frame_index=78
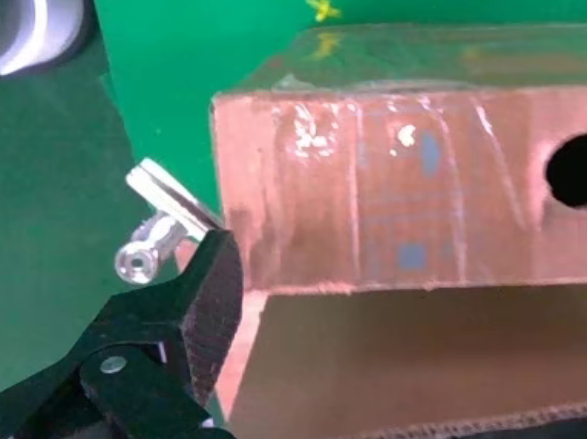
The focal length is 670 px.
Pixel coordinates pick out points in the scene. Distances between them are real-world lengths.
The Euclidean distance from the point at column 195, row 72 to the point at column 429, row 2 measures 139 mm.
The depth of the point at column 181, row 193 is 417 mm.
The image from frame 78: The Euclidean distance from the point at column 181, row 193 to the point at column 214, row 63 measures 80 mm.
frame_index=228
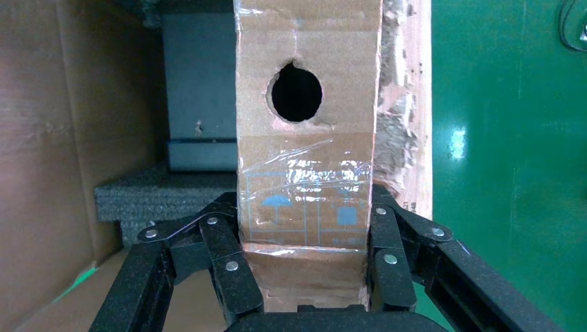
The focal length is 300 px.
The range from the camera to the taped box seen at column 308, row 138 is 101 mm.
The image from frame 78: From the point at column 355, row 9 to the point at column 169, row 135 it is 132 mm.
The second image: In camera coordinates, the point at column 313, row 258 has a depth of 111 mm.
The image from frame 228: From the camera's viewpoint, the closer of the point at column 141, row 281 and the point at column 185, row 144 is the point at column 141, row 281.
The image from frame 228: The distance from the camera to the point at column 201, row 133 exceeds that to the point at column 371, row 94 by 276 mm.
